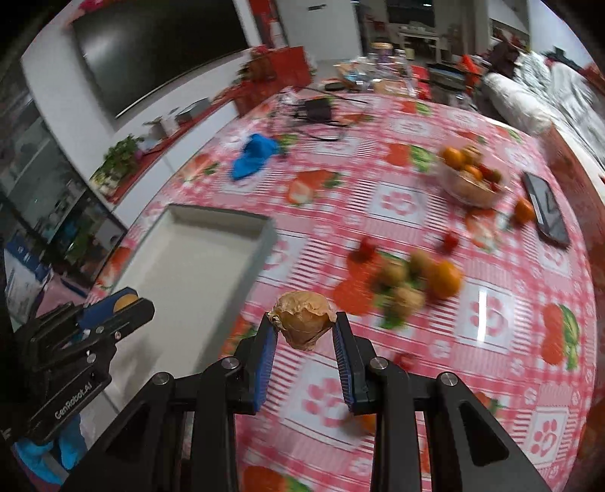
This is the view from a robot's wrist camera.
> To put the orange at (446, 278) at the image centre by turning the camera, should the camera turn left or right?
Right.
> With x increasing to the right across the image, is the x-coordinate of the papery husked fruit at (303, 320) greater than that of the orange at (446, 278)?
No.
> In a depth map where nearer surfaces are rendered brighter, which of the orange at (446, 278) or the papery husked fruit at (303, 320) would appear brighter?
The papery husked fruit.
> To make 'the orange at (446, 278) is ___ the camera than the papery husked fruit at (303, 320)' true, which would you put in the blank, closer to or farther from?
Farther from.
